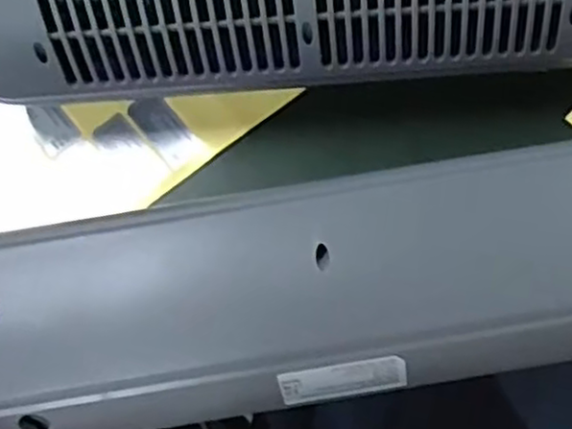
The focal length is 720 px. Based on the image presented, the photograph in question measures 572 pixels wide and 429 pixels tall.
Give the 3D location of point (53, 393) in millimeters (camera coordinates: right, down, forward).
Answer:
(-81, 64, 260)

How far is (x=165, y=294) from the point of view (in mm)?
264

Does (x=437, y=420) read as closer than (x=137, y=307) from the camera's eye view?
No

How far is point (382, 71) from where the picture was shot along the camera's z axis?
1.082 feet

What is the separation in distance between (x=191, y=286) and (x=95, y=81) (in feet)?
0.421

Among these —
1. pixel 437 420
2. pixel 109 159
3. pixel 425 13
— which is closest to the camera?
pixel 425 13

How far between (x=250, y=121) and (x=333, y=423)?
0.227m

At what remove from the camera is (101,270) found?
26.5 cm

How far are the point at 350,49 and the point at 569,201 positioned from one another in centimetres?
12.4

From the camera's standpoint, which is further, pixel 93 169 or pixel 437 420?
pixel 437 420

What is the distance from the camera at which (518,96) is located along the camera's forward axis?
347 mm

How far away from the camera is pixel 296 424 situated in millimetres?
488

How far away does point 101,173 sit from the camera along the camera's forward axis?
0.371 m

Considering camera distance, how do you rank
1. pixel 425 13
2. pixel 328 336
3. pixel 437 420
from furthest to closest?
1. pixel 437 420
2. pixel 425 13
3. pixel 328 336

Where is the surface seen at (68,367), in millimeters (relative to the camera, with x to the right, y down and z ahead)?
(-76, 54, 261)

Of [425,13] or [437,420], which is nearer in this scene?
[425,13]

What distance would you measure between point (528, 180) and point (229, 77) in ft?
0.486

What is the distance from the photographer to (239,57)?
0.329m

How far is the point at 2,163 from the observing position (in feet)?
1.233

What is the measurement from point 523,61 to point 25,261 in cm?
22.6

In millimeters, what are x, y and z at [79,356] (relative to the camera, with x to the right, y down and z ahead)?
(-73, 51, 261)

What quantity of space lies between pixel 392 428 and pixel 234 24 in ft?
0.929

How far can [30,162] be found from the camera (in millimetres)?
375
